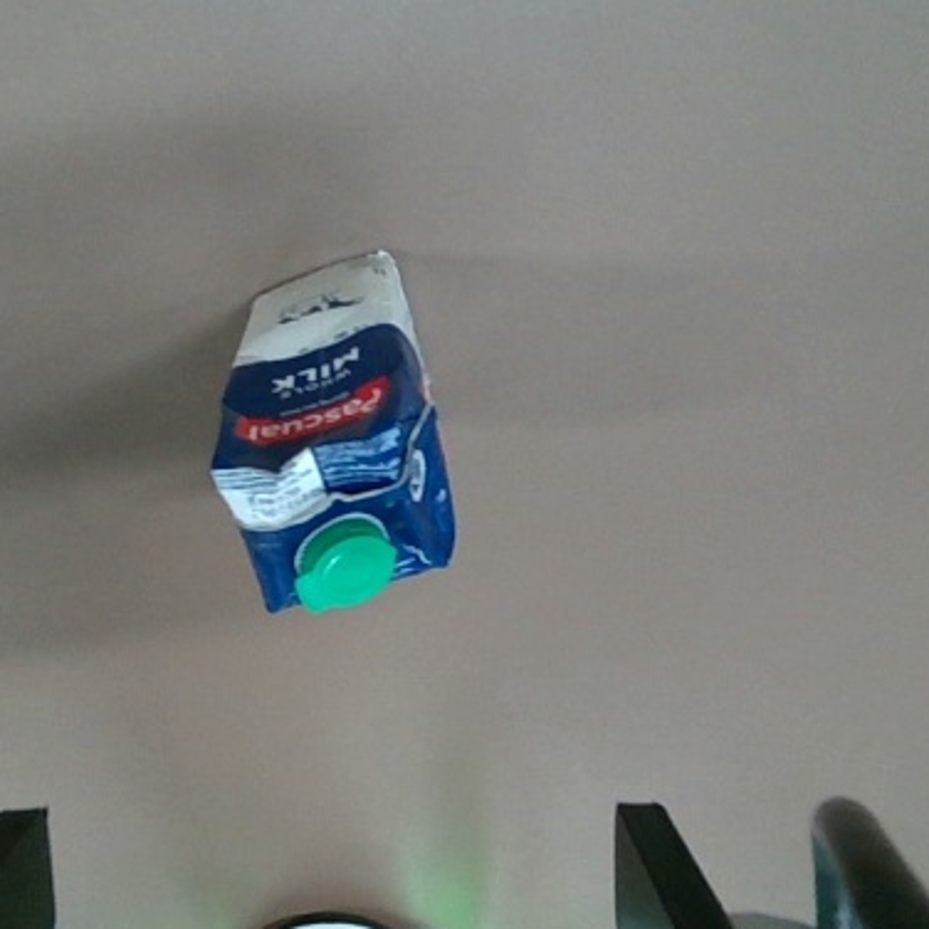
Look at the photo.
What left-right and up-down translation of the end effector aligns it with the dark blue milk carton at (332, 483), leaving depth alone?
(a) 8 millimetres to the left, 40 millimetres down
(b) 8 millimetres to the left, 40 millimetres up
(b) 8 millimetres to the left, 40 millimetres up
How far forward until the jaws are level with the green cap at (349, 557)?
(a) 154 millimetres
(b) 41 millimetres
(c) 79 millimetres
(a) 154 millimetres
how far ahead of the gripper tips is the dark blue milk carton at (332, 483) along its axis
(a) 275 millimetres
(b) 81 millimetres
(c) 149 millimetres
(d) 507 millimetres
(c) 149 millimetres
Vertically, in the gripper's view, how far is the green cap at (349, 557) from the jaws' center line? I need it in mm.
15 millimetres up
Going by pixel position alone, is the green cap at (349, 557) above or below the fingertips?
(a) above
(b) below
(a) above
